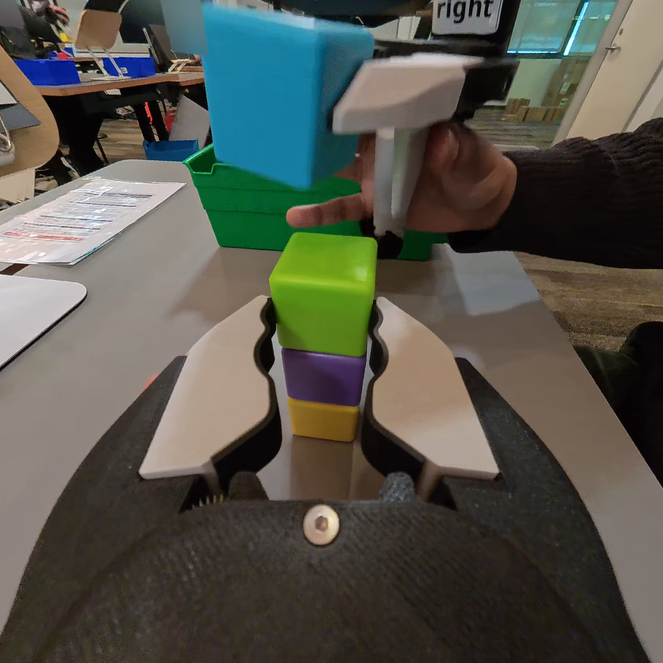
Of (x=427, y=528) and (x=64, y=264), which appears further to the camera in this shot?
(x=64, y=264)

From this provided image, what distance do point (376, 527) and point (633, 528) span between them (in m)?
0.209

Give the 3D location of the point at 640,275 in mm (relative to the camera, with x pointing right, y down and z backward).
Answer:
(1700, -317, -1657)

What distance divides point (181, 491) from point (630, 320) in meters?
1.912

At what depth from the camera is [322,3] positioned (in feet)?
3.965

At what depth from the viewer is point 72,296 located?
29.6 centimetres

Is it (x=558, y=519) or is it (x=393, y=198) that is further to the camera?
(x=393, y=198)

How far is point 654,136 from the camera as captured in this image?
23.1 centimetres

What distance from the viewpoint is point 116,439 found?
0.068 meters

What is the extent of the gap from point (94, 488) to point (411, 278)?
32.3 centimetres

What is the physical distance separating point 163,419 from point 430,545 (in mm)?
63

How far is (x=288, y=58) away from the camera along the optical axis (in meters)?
0.077

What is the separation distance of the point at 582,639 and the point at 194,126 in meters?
3.508

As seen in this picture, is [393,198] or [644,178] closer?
[393,198]

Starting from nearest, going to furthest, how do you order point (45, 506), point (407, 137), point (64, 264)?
point (407, 137), point (45, 506), point (64, 264)

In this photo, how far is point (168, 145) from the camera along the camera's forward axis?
8.244 feet

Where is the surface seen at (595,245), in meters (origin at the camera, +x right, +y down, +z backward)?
(0.226, -0.075, -0.256)

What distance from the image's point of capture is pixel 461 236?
27.3cm

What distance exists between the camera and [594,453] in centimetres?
19.7

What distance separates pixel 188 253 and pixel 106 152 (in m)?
4.243

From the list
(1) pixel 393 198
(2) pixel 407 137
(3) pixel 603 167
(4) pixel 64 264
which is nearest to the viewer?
(2) pixel 407 137

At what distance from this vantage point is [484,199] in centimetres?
20.8

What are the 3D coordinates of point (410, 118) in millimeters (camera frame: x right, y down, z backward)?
(27, -74, -100)
